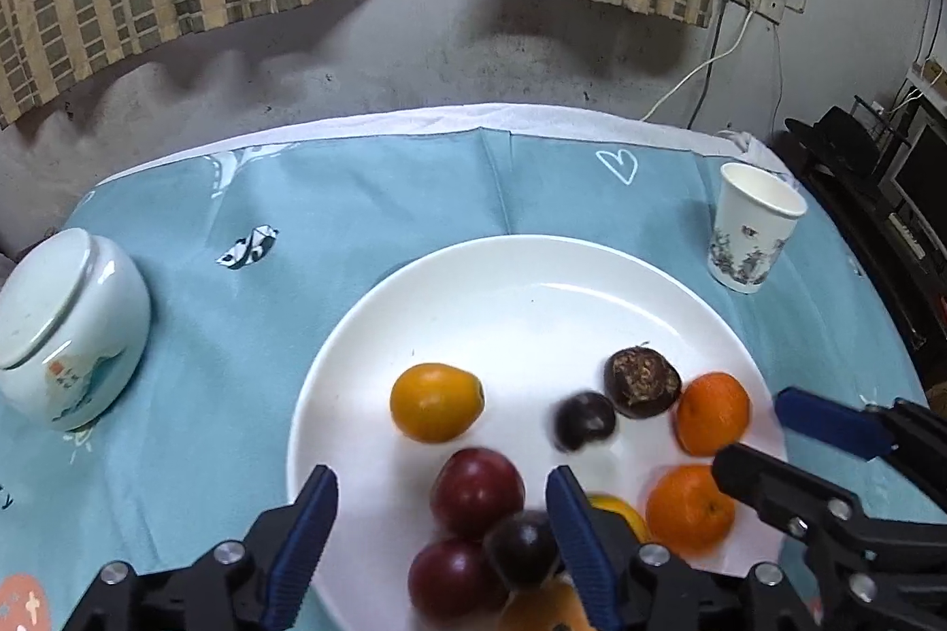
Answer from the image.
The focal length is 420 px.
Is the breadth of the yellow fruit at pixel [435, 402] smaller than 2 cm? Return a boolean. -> False
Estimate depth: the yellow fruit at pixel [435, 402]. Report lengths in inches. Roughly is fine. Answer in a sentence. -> In camera coordinates, the yellow fruit at pixel [435, 402] has a depth of 7 in.
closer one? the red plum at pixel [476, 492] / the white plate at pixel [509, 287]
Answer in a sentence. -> Of the white plate at pixel [509, 287] and the red plum at pixel [476, 492], the one nearer the lens is the red plum.
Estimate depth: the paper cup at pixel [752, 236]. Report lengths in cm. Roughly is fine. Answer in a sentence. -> Seen from the camera, the paper cup at pixel [752, 236] lies at a depth of 22 cm.
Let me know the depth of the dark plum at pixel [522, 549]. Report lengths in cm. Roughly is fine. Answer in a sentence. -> From the viewpoint of this photo, the dark plum at pixel [522, 549] is 13 cm away.
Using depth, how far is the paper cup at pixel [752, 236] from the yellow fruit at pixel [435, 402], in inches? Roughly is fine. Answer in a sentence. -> The paper cup at pixel [752, 236] and the yellow fruit at pixel [435, 402] sit about 10 in from each other.
